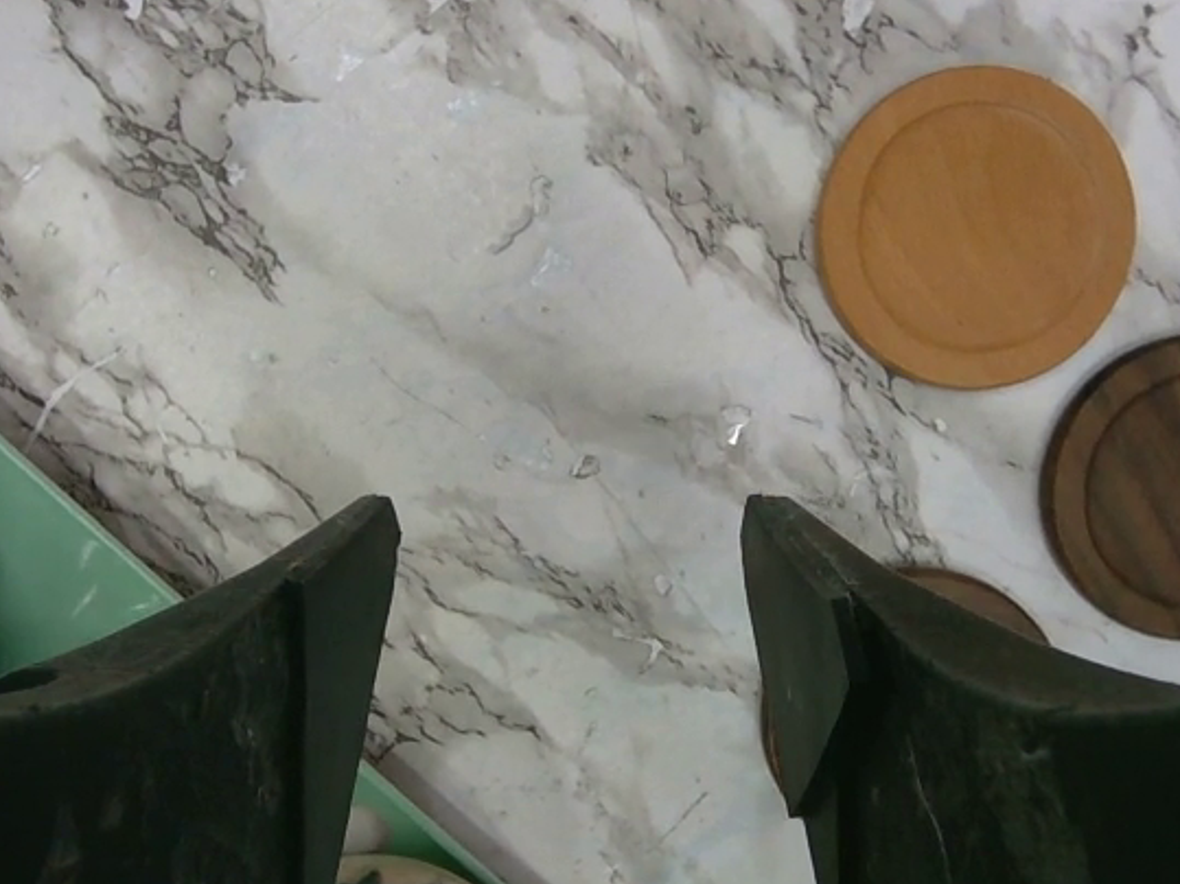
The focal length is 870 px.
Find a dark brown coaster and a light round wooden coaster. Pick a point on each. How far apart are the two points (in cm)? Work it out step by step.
Dark brown coaster: at (1176, 456), depth ≈ 24.7 cm
Light round wooden coaster: at (977, 208), depth ≈ 24.2 cm
Difference in the image plane ≈ 9.2 cm
Depth difference = 24.7 - 24.2 = 0.5 cm
Straight-line distance = sqrt(difference in the image plane^2 + depth difference^2) = sqrt(9.2^2 + 0.5^2) = 9.2 cm
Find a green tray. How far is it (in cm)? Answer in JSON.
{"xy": [38, 585], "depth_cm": 25.1}
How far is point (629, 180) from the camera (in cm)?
24.7
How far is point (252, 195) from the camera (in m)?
0.247
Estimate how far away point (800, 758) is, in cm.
11.1
